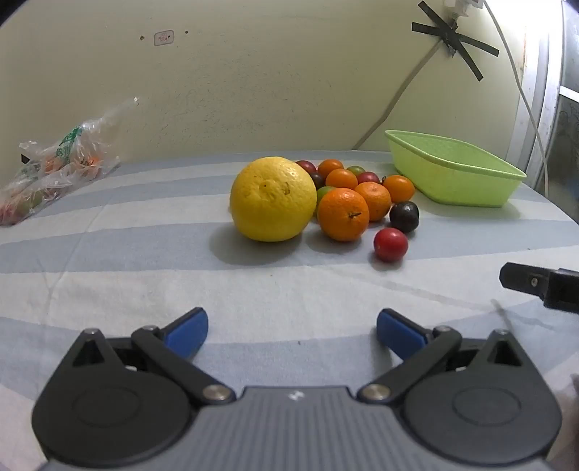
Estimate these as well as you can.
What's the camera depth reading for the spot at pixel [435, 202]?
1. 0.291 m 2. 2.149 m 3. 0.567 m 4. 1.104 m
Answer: 1
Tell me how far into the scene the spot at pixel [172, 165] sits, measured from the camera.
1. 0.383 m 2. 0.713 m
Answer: 1
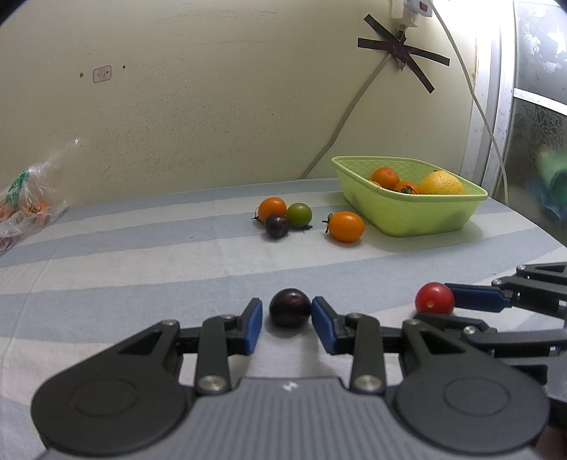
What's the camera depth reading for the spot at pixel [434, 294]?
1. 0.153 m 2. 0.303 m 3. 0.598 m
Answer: 1
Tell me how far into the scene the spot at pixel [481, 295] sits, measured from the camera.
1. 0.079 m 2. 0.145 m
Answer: 2
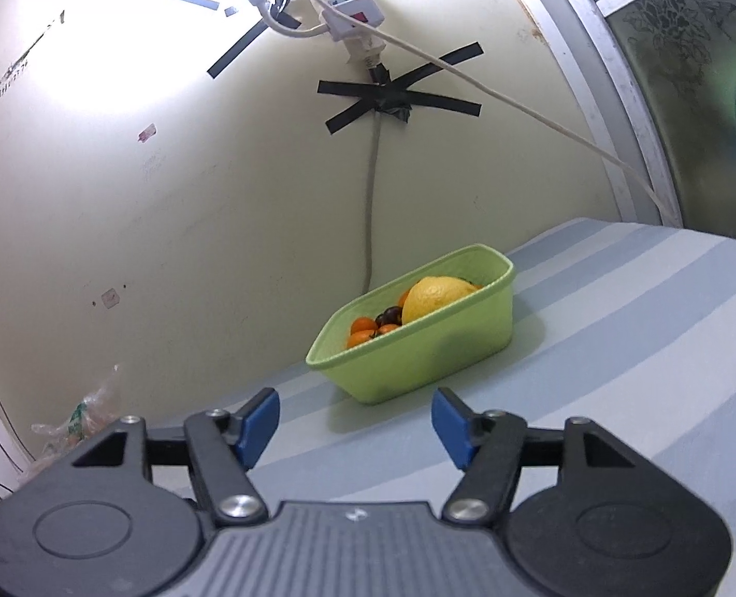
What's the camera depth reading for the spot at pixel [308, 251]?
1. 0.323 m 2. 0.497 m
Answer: 2
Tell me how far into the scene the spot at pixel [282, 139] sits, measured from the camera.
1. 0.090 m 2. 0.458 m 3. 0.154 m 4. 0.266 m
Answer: 2
